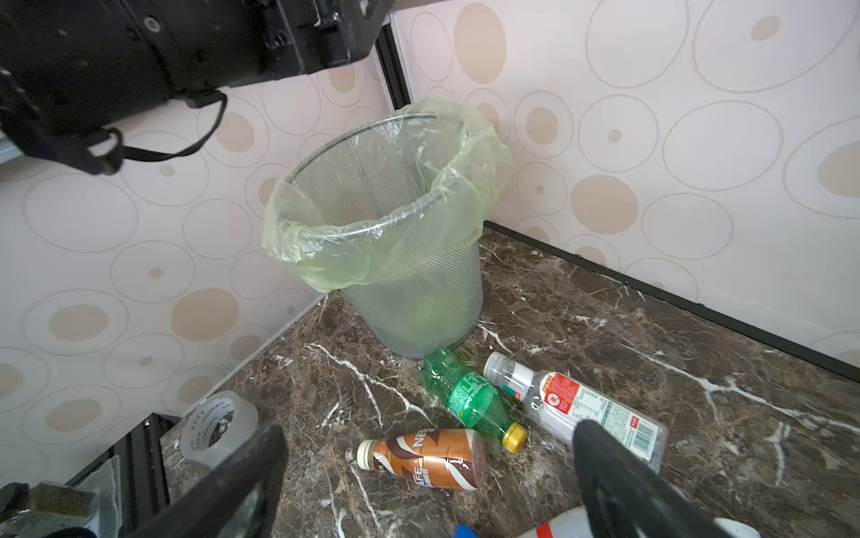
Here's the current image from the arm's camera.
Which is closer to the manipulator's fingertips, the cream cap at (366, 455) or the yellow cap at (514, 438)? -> The yellow cap is closer.
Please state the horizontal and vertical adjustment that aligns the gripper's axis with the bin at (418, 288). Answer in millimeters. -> To line the gripper up with the bin at (418, 288) in its own frame, it should move 15 millimeters to the left and 107 millimeters down.
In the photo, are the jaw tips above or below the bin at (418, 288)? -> The jaw tips appear below the bin at (418, 288) in the photo.
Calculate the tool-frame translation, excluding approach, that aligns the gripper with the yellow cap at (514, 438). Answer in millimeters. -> Move the gripper 101 millimeters to the right and 239 millimeters down.
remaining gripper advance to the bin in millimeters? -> Approximately 272 millimeters.
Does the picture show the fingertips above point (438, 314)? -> No.
